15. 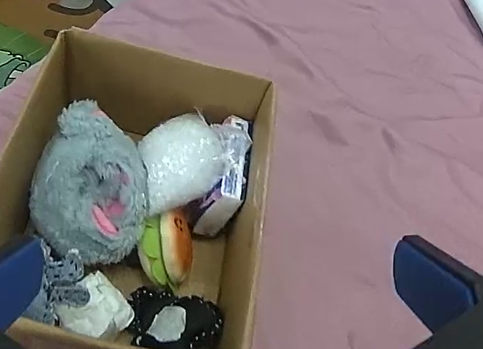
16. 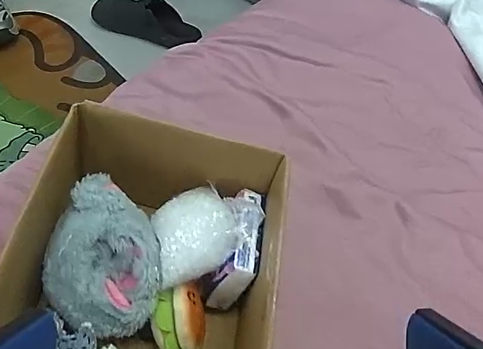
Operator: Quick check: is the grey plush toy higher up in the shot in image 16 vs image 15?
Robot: no
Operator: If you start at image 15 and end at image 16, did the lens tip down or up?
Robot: up
